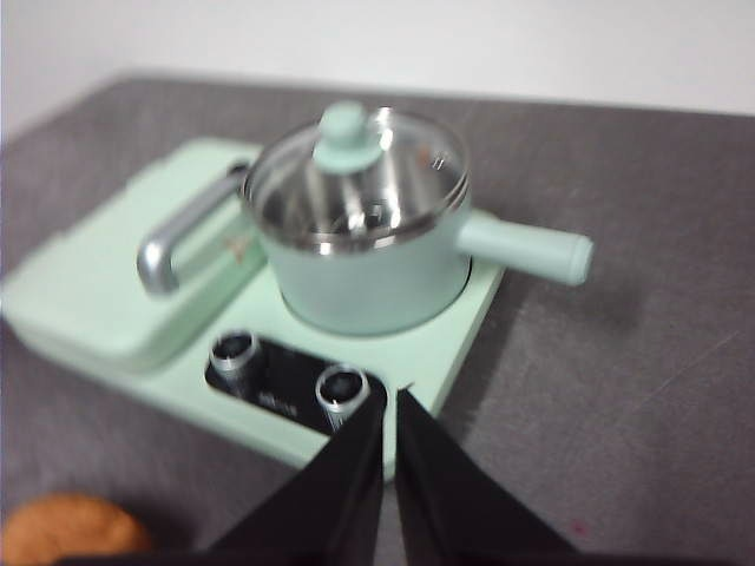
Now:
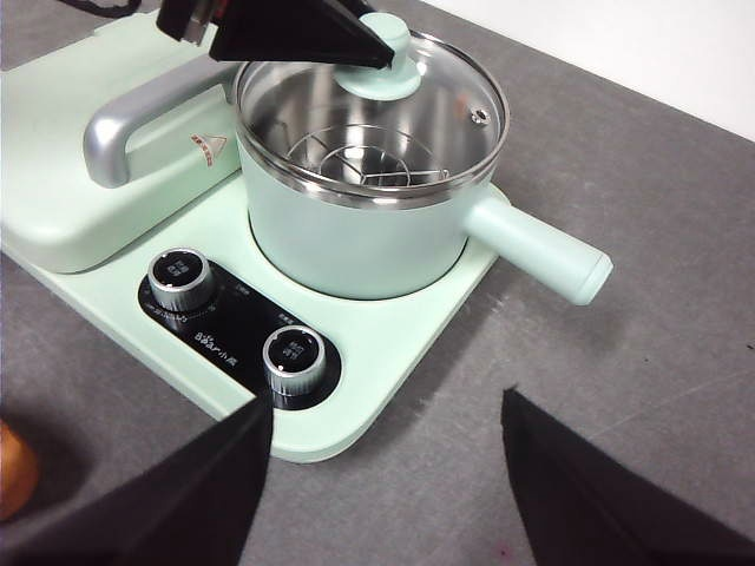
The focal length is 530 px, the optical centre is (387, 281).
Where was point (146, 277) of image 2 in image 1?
[209, 359]
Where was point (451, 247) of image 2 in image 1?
[457, 270]
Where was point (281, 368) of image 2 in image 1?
[335, 404]
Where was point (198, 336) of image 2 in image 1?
[260, 395]
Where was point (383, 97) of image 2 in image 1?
[362, 161]
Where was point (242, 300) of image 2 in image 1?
[290, 359]
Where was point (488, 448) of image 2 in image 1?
[542, 439]
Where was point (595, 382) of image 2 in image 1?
[627, 358]
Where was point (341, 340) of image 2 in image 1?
[380, 370]
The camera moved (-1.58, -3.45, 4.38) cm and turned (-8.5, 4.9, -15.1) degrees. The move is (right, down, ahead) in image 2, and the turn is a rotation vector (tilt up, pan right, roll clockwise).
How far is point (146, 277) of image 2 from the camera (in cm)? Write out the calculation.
In image 1: (209, 359)
Lens distortion: small
Corrected for the turn = (209, 359) rotated by (8.5, -4.9, 15.1) degrees = (154, 226)
Shift in y = 226 - 277 = -51 px
Pixels from centre = 226 - 281 = -55 px
Depth = (focal length * move down - pixels from centre * move ahead) / shift = (530 * (-3.45) - (-55) * 4.38) / (-51) = (-1828.5 - (-240.9)) / (-51) = -1587.6 / (-51) = 31.1 cm
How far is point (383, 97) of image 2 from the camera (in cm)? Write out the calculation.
In image 1: (362, 161)
Lens distortion: small
Corrected for the turn = (362, 161) rotated by (8.5, -4.9, 15.1) degrees = (359, 66)
Shift in y = 66 - 97 = -31 px
Pixels from centre = 66 - 281 = -215 px
Depth = (focal length * move down - pixels from centre * move ahead) / shift = (530 * (-3.45) - (-215) * 4.38) / (-31) = (-1828.5 - (-941.7)) / (-31) = -886.8 / (-31) = 28.6 cm
